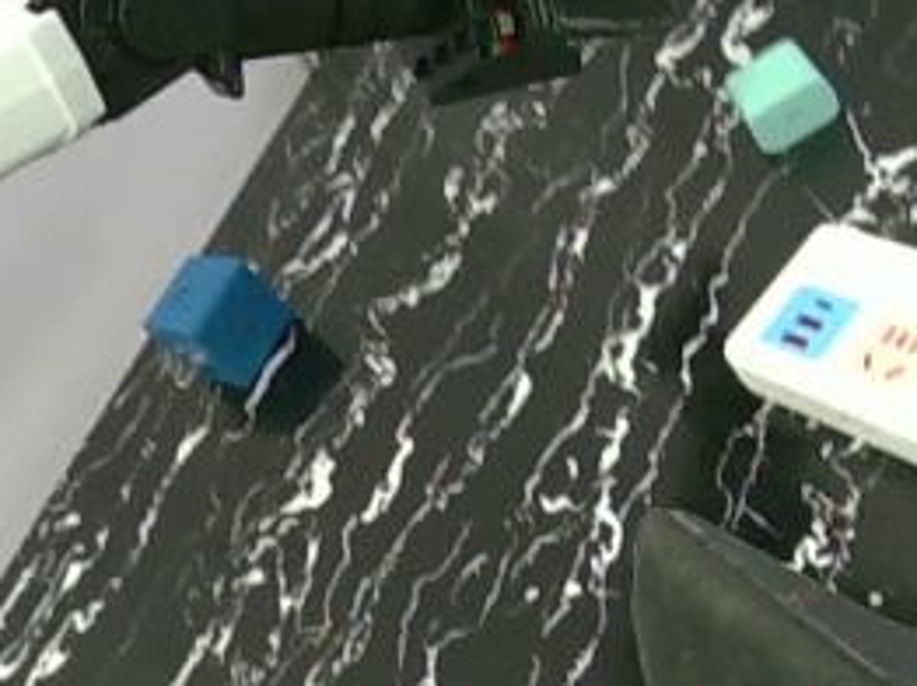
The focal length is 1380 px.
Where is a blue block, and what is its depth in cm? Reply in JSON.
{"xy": [222, 316], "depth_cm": 84.4}
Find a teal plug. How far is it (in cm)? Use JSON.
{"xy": [782, 92], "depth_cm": 68.0}
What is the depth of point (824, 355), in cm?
57.1
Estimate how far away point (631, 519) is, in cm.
62.1
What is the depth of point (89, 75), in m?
0.534
